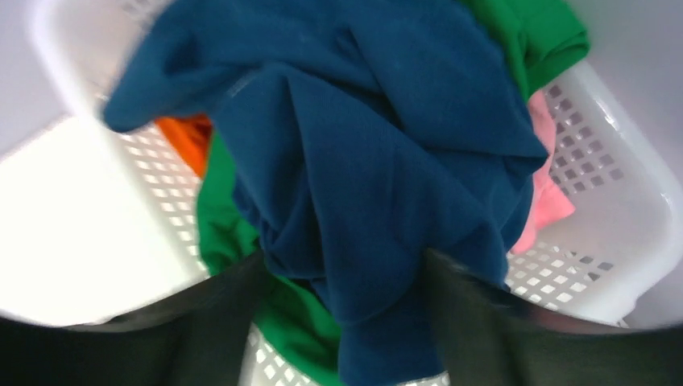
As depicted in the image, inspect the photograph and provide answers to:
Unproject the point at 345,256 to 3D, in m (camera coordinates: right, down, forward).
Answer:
(-0.001, 0.020, 0.120)

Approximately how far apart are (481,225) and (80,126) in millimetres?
340

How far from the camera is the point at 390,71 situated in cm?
13.3

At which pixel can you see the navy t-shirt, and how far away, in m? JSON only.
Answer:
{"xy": [362, 161], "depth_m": 0.121}

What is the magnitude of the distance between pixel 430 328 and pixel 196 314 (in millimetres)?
85

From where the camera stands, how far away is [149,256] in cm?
29.0

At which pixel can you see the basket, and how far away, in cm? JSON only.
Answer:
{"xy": [628, 225], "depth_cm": 20.7}

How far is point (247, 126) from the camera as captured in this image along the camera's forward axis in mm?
123

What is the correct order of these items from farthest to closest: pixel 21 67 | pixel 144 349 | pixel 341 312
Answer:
pixel 21 67
pixel 341 312
pixel 144 349

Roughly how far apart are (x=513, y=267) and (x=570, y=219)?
0.05 m

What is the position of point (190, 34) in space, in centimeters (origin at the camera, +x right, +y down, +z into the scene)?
(-5.9, -6.2, 13.0)

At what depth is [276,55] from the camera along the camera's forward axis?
127mm

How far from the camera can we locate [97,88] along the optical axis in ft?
0.68

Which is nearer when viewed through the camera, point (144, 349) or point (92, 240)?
point (144, 349)

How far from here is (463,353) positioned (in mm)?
91

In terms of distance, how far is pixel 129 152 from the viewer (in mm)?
202

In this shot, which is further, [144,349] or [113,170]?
[113,170]

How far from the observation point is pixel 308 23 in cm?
13.4

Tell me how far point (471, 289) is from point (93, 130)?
0.21 metres

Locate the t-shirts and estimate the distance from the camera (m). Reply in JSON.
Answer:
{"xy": [225, 217], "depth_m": 0.199}
